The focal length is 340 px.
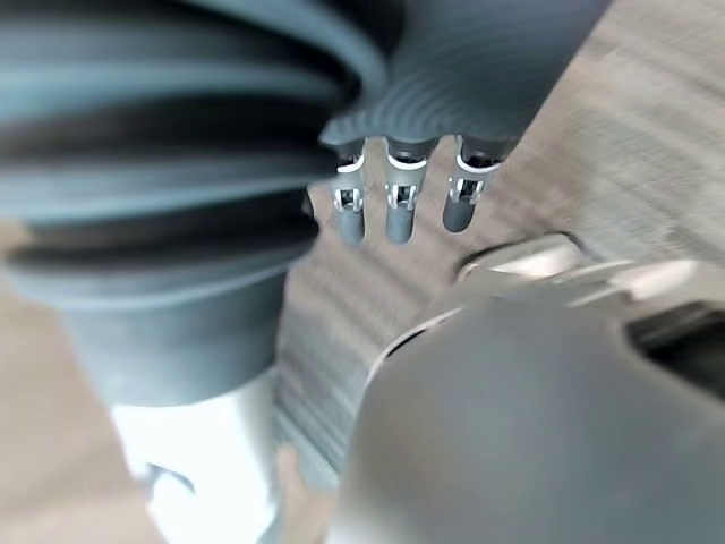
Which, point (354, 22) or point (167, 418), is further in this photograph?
point (167, 418)

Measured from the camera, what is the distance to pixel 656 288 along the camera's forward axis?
127 millimetres

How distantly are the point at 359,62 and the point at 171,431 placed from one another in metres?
0.09

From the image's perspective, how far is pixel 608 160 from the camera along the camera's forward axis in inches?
19.33

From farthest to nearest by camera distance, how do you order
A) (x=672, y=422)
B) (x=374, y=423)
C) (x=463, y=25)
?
1. (x=374, y=423)
2. (x=672, y=422)
3. (x=463, y=25)

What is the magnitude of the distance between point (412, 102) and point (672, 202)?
1.897ft

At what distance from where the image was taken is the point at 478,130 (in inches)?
3.49

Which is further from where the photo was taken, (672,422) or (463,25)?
(672,422)

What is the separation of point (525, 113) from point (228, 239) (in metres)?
0.08

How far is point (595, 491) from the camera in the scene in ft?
0.26

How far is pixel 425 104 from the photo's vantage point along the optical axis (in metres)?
0.08

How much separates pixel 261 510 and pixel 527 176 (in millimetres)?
576

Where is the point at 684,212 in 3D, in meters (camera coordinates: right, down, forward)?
(0.449, -0.099, 0.460)

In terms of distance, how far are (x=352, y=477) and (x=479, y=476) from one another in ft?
0.13

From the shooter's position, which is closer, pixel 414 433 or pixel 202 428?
pixel 202 428

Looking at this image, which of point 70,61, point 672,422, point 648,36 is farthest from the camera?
point 648,36

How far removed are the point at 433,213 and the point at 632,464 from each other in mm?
537

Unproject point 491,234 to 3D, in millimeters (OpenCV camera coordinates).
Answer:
(220, -82, 550)

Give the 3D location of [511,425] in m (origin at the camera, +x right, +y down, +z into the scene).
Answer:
(0.044, 0.039, 0.096)

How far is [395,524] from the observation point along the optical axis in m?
0.09

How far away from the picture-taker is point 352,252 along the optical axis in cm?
64.7

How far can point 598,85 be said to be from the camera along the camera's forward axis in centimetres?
49.3

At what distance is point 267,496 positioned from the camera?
0.10 m
